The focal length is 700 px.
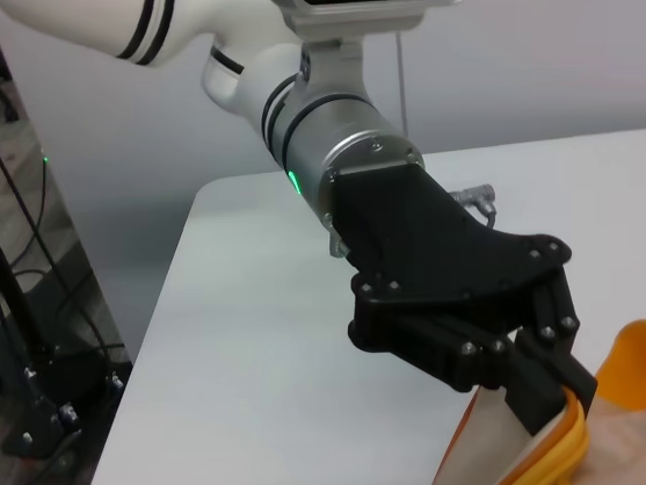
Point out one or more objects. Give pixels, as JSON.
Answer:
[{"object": "fabric", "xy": [499, 479]}]

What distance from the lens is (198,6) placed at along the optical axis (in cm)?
42.8

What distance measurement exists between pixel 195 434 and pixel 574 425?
1.128ft

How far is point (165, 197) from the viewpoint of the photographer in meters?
0.86

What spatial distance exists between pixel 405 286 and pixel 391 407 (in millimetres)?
275

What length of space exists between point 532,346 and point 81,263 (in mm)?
1913

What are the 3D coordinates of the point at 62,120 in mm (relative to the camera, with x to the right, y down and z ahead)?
(-295, -138, 802)

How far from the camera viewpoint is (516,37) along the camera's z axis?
0.74 m

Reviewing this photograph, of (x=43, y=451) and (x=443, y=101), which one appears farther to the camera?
(x=43, y=451)

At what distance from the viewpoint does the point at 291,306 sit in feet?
1.87

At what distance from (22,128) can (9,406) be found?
1.72 meters

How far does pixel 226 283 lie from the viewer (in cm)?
60.8

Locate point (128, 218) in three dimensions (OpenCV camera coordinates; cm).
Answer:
(-24.3, -3.0, 87.8)

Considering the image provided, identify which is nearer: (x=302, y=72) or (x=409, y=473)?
(x=302, y=72)

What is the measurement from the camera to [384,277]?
0.21 metres

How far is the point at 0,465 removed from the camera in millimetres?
1552

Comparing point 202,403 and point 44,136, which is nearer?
point 202,403

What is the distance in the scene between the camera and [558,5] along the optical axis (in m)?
0.72
